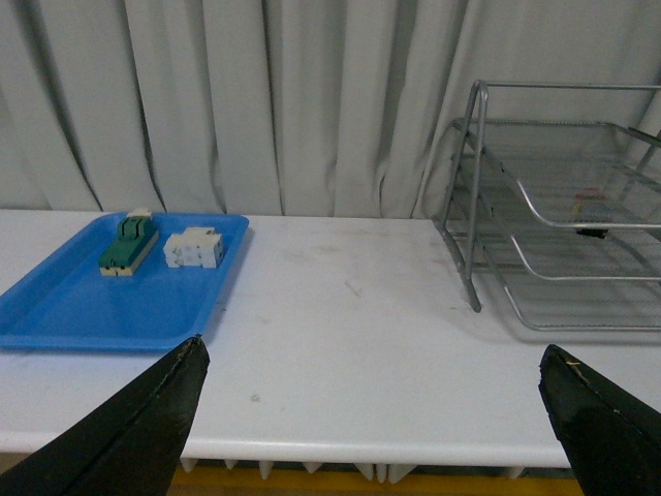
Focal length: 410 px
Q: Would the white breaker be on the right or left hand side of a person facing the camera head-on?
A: right
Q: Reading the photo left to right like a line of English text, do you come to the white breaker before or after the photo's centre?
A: before
